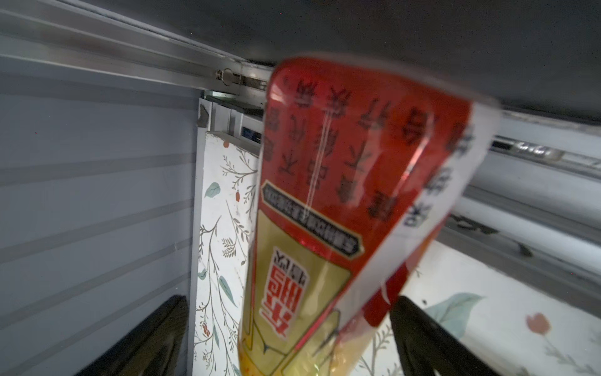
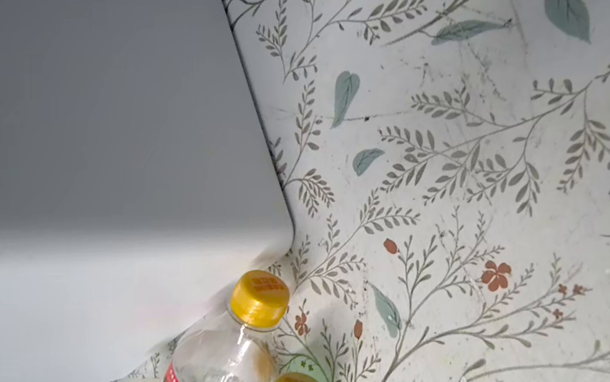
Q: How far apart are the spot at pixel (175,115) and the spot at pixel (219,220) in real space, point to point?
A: 6.0cm
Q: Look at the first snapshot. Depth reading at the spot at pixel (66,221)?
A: 17.4cm
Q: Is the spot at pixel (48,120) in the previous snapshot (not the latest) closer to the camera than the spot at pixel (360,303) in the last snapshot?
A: Yes
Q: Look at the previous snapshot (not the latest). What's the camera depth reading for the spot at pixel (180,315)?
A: 9.3cm
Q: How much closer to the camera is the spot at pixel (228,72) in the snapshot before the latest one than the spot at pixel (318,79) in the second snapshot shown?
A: 11.0cm
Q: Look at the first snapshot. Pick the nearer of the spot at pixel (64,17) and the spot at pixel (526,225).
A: The spot at pixel (526,225)
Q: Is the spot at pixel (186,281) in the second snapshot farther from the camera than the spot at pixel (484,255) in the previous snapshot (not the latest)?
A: Yes
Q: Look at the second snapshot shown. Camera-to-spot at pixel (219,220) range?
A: 27.8cm
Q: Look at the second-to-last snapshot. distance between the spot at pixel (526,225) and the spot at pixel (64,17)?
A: 25.3cm
